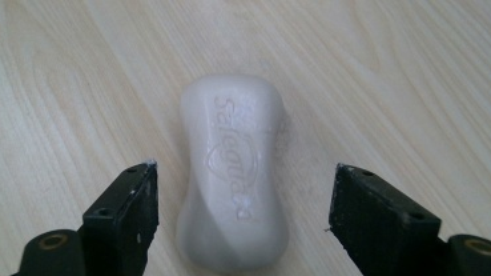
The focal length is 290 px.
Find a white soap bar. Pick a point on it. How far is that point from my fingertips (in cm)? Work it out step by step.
Where the fingertips would meet: at (239, 176), depth ≈ 11.2 cm
White soap bar: at (232, 236), depth ≈ 12.2 cm
Ahead = object depth - fingertip depth = 12.2 - 11.2 = 1.0 cm
Right of the fingertips ≈ -0.2 cm
Down from the fingertips ≈ 2.6 cm
Distance = √(ahead² + right² + down²) = √(1.0² + (-0.2)² + 2.6²) = 2.8 cm
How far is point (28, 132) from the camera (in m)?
0.153
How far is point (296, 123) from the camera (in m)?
0.166
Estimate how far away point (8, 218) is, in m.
0.145
